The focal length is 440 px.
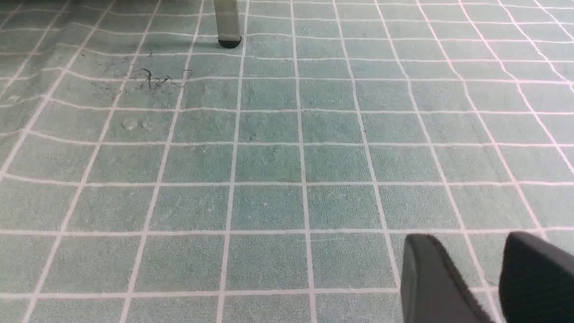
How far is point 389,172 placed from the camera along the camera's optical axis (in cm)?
30.0

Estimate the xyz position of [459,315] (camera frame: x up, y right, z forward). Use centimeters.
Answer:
(-2.8, 3.1, 7.9)

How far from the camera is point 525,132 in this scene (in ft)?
1.10

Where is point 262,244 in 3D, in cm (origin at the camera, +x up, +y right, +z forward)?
(-4.8, -1.4, 25.4)

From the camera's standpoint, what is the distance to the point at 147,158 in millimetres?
305

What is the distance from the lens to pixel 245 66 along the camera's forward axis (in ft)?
1.29

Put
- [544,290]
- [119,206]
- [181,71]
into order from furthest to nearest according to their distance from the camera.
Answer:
[181,71] → [119,206] → [544,290]

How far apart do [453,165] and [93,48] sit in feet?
1.08

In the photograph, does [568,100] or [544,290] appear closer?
[544,290]

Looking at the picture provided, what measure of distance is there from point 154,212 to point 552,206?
250 millimetres

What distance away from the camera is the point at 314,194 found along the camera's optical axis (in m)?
0.28

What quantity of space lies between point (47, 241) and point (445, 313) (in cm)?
23.9

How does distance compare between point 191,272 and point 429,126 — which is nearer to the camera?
point 191,272

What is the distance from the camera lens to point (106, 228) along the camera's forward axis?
261 millimetres

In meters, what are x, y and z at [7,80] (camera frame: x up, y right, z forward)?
(0.067, -0.231, 0.370)

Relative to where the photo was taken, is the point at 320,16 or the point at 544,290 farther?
the point at 320,16

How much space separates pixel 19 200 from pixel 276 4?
328mm

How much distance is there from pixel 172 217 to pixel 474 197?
0.627ft

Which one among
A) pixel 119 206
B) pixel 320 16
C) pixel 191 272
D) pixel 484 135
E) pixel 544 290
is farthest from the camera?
pixel 320 16

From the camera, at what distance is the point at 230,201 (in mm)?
278

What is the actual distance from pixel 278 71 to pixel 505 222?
22.0 cm

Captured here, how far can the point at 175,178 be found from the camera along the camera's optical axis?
0.29m

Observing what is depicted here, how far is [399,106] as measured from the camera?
0.36 m
